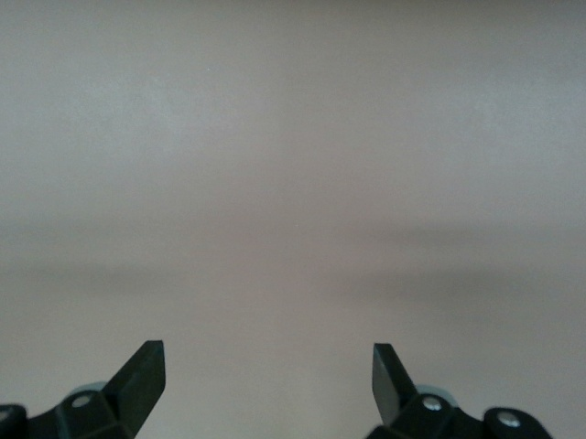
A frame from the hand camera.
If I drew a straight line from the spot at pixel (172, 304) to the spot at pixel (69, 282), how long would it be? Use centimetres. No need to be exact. About 17 centimeters
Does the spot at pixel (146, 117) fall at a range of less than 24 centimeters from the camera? No
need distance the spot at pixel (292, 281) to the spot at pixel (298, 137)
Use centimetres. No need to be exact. About 22 centimeters
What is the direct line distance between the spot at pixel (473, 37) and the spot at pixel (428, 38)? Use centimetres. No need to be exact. About 6 centimeters
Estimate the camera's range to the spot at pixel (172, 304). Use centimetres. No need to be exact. About 58 centimeters
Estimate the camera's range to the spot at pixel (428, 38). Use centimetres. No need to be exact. About 50 centimeters
